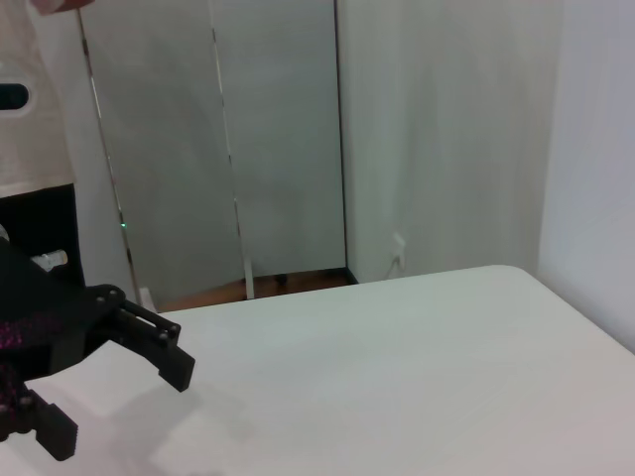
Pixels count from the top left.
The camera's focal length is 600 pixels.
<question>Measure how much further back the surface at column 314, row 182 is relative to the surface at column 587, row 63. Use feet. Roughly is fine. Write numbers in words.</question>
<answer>four feet</answer>
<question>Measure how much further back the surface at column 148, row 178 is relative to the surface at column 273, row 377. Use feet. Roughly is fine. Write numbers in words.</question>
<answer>four feet</answer>
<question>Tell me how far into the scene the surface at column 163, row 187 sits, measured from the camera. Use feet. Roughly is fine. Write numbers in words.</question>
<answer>five feet</answer>
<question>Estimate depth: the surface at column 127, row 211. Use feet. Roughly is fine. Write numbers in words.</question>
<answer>five feet</answer>
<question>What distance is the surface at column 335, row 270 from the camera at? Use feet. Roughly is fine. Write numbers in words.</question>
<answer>six feet</answer>
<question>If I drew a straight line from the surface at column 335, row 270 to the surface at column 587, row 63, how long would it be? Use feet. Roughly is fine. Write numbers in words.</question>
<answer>four feet</answer>
